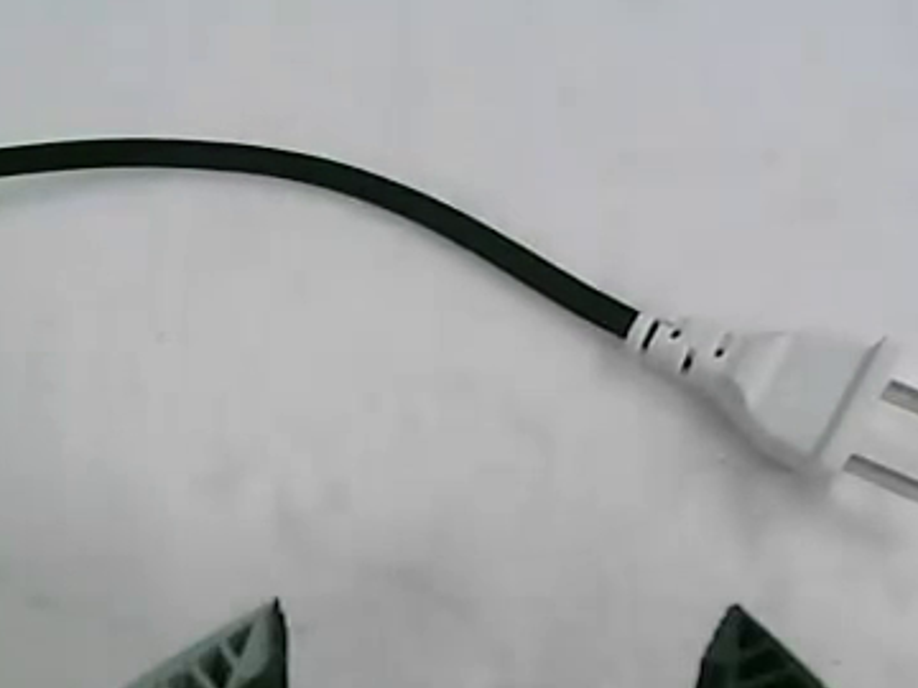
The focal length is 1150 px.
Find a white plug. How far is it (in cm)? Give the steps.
Pixel: (801, 393)
Opposite edges: (787, 466), (824, 336)
Span in the image = √((824 − 787)² + (466 − 336)²) = 135 px
Real span ≈ 2.1 cm
Depth = focal length × real span ÷ span in the image = 1150 × 2.1 ÷ 135 = 17.9 cm
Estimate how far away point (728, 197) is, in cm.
19.7
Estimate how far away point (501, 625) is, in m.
0.182
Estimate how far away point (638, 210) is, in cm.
19.9
